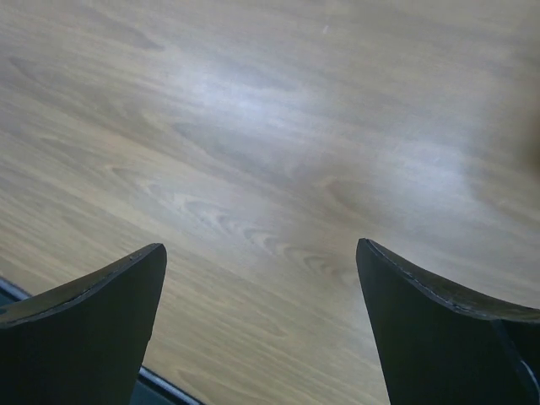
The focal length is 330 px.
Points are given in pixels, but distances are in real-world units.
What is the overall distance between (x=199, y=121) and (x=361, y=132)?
0.486 feet

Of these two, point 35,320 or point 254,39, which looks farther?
point 254,39

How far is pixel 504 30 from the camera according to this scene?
0.242 meters

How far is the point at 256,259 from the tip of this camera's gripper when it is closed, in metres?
0.165

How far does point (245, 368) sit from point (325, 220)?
0.167 m

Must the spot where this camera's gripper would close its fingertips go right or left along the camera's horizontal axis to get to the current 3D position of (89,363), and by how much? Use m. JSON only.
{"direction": "left", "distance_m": 0.043}

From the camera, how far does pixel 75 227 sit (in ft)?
1.195

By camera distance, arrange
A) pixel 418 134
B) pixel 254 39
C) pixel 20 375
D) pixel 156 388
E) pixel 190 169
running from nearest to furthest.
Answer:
pixel 20 375 → pixel 418 134 → pixel 254 39 → pixel 190 169 → pixel 156 388

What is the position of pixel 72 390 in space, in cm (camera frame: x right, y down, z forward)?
(-4.9, 4.5, 8.1)

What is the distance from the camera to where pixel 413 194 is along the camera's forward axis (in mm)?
269

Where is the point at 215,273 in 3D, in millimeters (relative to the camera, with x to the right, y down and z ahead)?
(-54, 67, 324)

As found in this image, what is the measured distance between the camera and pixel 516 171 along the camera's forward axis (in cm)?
24.8

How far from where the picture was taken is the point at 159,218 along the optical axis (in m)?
0.334

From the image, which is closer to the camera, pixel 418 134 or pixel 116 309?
pixel 116 309

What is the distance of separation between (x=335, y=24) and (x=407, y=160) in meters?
0.127

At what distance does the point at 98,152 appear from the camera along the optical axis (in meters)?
0.347

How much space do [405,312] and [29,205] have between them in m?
0.427

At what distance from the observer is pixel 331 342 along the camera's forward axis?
11.79 inches

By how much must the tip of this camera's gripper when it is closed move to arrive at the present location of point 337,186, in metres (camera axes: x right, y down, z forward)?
(0.062, -0.035, 0.135)

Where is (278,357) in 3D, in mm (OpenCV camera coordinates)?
(6, 145, 315)

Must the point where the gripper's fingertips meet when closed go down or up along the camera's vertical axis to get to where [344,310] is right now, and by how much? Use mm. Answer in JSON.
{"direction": "down", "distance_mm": 74}

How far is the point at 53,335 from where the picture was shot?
0.241 ft

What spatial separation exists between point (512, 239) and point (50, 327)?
0.967ft

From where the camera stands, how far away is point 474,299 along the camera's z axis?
3.17 inches

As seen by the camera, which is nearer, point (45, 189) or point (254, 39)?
point (254, 39)

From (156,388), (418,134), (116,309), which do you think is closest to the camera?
(116,309)

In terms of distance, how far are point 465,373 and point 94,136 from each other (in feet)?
1.223
